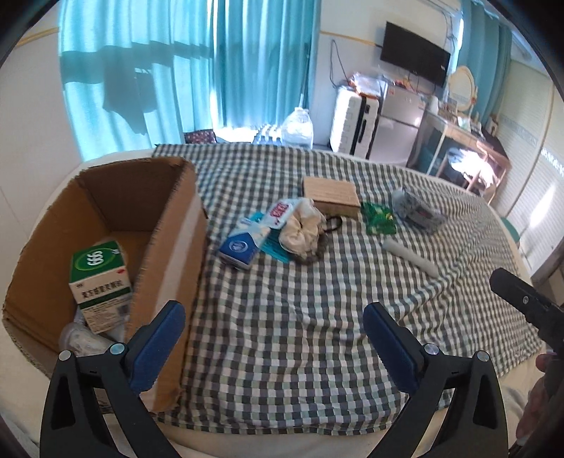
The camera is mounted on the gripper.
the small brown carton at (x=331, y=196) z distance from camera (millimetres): 377
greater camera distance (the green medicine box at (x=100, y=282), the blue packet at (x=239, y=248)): blue packet
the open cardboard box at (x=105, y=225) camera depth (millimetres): 316
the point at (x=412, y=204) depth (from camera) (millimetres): 365
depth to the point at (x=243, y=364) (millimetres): 220
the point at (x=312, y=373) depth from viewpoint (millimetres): 225
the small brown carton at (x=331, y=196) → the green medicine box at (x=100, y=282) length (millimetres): 376
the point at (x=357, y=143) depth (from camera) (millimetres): 1560
